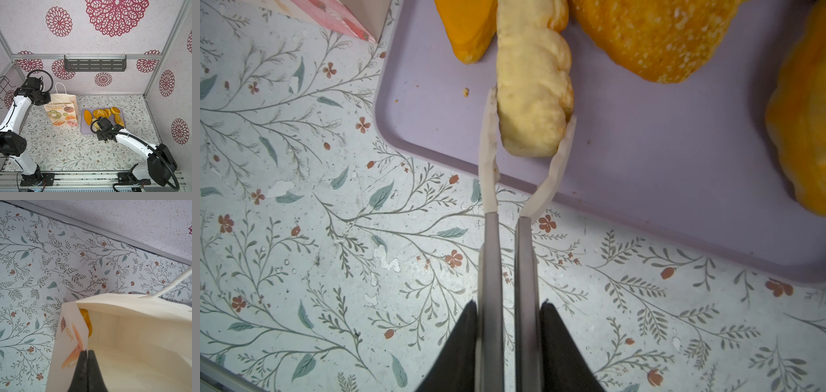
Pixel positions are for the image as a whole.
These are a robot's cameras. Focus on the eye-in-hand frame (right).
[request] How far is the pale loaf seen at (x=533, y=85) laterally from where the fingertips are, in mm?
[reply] 15 to the right
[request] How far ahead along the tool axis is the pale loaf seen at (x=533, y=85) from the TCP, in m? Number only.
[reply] 0.079
